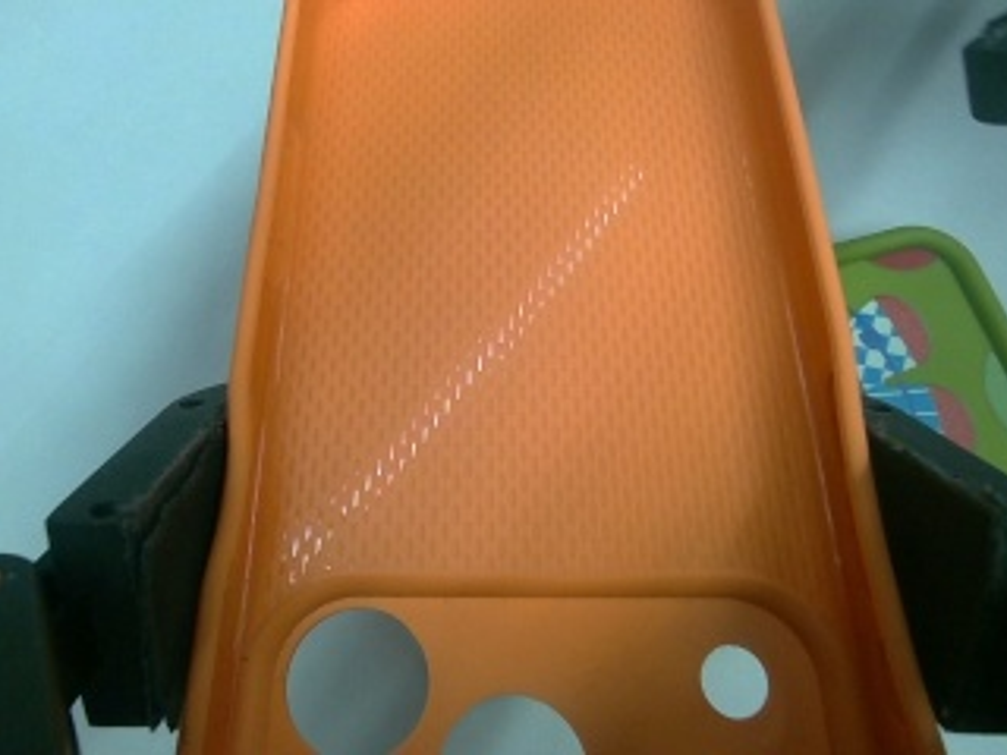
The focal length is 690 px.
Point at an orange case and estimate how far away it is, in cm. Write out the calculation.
Pixel: (552, 467)
Endpoints: (234, 375), (854, 375)
Size in pixels = 854 - 234 = 620 px
Physical size ~ 7.2 cm
Distance = focal length * physical size / size in pixels = 690 * 7.2 / 620 = 8.0 cm
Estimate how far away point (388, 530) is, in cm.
7.8
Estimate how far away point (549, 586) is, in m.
0.075
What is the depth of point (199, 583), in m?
0.072
